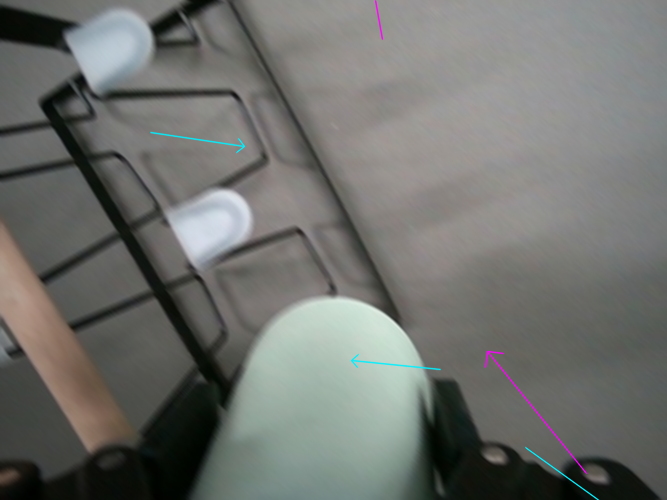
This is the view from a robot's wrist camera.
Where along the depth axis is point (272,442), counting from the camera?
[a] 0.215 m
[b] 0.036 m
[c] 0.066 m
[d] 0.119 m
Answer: d
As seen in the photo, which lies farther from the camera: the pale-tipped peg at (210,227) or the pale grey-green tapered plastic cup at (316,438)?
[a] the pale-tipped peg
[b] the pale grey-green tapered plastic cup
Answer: a
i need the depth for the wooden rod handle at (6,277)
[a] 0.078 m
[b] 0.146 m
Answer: b
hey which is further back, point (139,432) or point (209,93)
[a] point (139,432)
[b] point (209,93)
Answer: a
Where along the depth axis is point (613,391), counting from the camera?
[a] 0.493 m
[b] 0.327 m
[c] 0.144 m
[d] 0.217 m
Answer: b
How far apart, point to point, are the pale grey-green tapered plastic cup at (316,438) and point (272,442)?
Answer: 0.010 m.
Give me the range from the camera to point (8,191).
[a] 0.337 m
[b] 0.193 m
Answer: a
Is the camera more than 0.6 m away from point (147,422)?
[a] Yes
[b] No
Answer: b
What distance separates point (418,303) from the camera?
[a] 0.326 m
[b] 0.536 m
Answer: a
